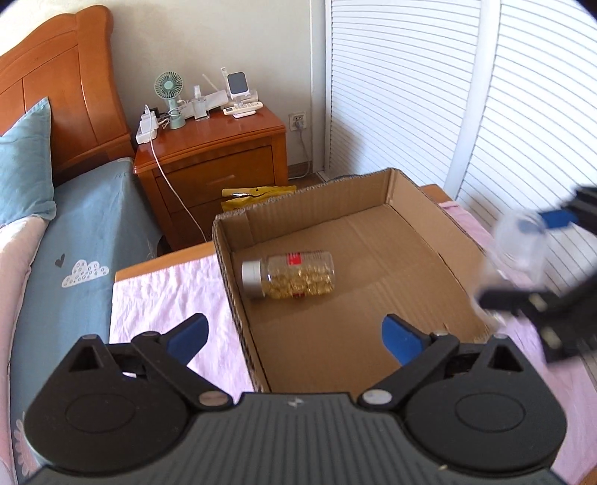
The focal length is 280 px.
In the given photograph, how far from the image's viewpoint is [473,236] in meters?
0.360

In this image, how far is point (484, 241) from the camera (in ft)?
1.156

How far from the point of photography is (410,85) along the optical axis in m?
0.649

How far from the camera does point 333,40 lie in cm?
88.5

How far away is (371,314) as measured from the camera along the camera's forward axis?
0.904 feet

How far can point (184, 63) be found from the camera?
824 mm

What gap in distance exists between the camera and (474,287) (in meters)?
0.261

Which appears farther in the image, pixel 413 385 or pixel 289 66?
pixel 289 66

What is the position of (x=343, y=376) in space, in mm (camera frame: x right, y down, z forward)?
(44, 117, 237)

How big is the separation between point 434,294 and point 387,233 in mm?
107

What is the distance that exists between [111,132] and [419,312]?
98.9cm

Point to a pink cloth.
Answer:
[168,302]

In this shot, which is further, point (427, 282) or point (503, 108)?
point (503, 108)

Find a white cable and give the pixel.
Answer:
(169, 184)

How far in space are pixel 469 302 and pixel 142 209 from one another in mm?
839

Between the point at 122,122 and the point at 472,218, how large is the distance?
1.004 metres

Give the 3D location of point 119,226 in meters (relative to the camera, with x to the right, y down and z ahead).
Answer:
(-0.417, -0.056, 0.564)

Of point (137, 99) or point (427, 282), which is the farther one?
point (137, 99)

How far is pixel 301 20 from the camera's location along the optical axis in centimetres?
85.7
